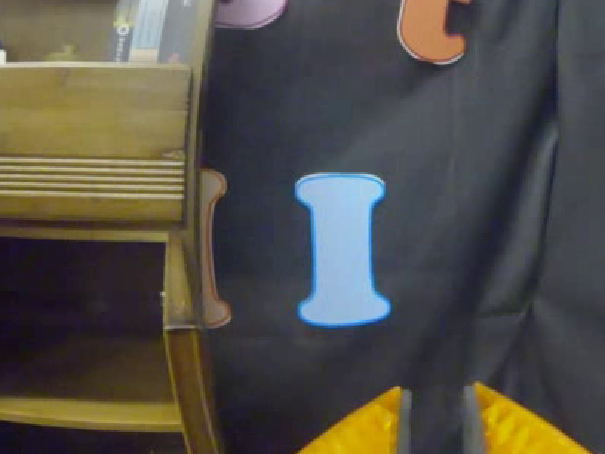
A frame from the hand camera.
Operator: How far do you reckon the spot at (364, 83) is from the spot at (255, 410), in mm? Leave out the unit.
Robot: 736
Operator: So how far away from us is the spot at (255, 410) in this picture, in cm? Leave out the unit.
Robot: 86.0
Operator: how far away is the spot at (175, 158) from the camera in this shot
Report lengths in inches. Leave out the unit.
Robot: 15.8
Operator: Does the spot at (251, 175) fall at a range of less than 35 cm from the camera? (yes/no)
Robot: no
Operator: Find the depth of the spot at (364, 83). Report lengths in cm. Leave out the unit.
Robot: 85.7
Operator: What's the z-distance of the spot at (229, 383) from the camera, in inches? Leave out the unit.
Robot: 33.2
